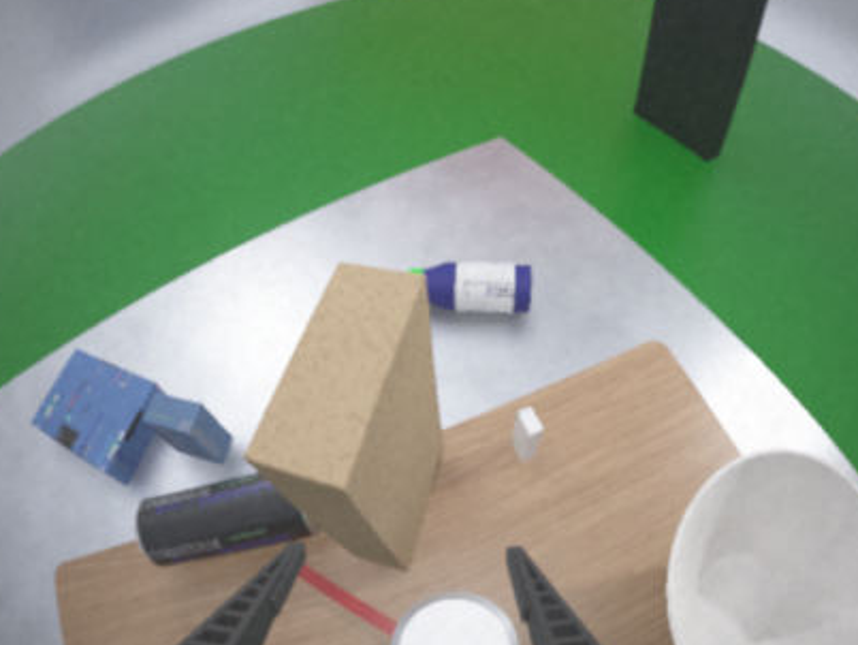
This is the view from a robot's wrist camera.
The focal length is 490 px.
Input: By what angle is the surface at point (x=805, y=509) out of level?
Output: around 57°
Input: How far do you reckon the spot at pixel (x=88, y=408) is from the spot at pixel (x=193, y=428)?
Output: around 14.2cm
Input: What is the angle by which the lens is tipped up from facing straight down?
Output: around 37°
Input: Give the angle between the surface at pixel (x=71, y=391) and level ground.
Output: around 0°
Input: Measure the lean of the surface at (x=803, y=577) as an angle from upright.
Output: around 35°
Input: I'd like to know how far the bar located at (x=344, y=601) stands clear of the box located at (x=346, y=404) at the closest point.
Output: around 2.4cm
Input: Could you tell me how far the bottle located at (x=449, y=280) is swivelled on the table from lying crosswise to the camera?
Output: around 6°
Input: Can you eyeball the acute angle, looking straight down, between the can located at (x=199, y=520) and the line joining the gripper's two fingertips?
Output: around 17°
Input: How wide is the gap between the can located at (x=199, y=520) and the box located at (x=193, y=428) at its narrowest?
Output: around 2.8cm
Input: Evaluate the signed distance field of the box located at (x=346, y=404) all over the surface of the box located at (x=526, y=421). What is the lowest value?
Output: around 5.1cm
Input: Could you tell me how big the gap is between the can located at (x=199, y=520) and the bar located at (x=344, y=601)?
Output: around 1.3cm
